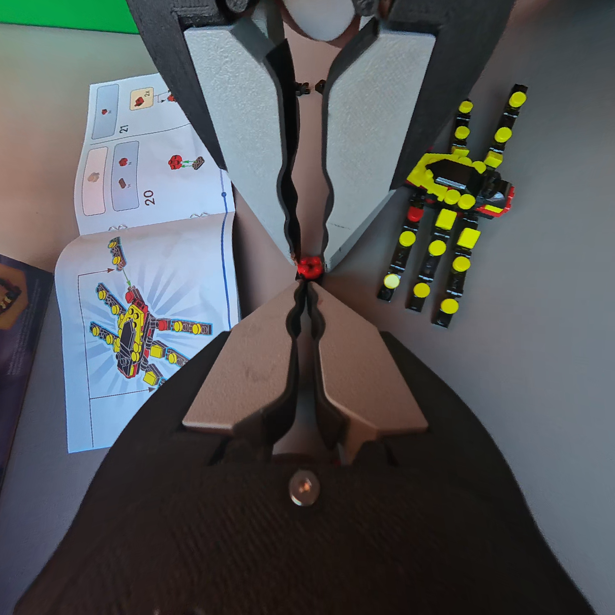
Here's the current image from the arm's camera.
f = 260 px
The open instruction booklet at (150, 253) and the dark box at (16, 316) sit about 3.1 in from each other.
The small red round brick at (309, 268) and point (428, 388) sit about 3.7 in from each other.
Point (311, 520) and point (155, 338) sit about 5.0 in from each other.
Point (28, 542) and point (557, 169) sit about 14.4 in from each other.
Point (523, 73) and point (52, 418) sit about 14.8 in from each other.
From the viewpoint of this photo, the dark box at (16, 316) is 5.6 in away.
